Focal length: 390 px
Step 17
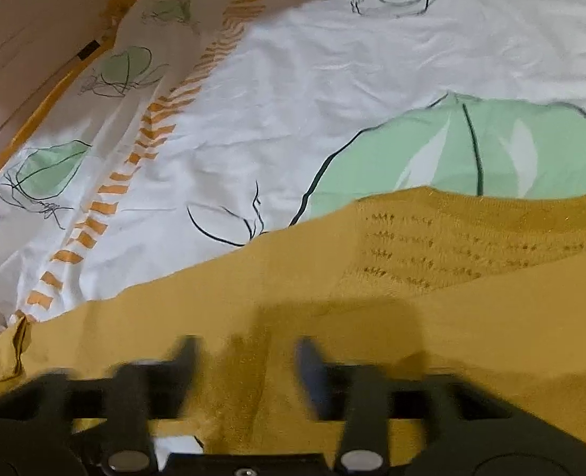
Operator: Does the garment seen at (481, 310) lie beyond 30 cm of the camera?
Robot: No
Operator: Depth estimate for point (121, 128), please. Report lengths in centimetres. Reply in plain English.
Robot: The depth is 60.1 cm.
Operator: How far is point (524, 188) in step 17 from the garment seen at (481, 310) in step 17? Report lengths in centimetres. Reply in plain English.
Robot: About 8.9 cm, straight-line.
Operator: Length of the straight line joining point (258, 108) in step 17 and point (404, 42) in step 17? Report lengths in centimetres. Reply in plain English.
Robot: About 18.4 cm, straight-line.
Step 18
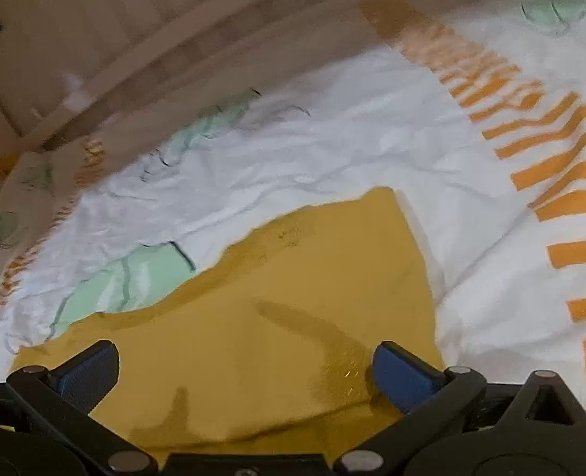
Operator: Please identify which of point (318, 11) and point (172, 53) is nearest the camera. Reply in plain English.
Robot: The nearer one is point (318, 11).
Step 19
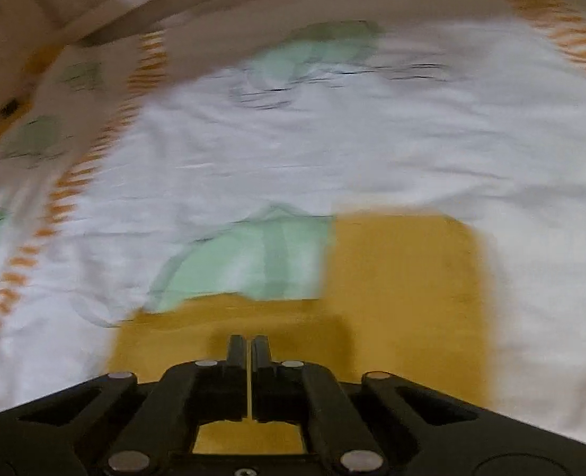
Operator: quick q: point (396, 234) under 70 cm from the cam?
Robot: Yes
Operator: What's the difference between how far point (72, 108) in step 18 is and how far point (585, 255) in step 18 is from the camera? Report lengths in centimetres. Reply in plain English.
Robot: Estimated 93.9 cm.
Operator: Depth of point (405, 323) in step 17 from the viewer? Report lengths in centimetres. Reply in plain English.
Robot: Its depth is about 19.2 cm.
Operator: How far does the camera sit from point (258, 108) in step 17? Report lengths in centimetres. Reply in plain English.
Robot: The depth is 43.5 cm.
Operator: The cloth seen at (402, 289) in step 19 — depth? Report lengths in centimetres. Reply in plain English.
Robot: About 27.0 cm from the camera.
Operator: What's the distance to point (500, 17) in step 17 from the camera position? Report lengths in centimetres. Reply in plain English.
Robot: Its depth is about 32.2 cm.
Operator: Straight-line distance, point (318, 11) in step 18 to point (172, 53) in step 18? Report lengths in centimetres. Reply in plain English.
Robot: It's about 43.6 cm.
